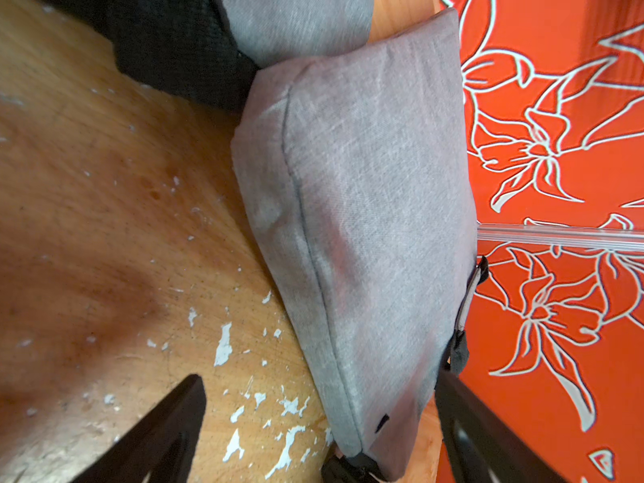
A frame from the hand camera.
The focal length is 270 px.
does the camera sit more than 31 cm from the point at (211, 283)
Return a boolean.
False
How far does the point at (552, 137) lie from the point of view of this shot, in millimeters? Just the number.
519
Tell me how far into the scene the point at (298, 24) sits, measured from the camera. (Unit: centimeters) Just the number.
11.0
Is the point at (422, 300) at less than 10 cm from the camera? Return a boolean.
False
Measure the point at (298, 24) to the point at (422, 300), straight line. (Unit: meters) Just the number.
0.174
